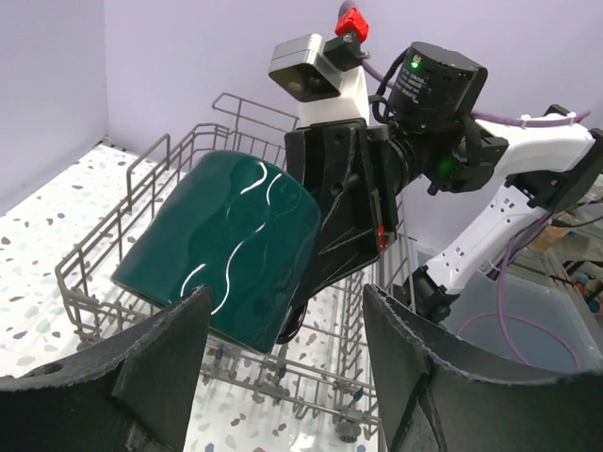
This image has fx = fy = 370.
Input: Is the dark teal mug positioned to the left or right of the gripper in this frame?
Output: Left.
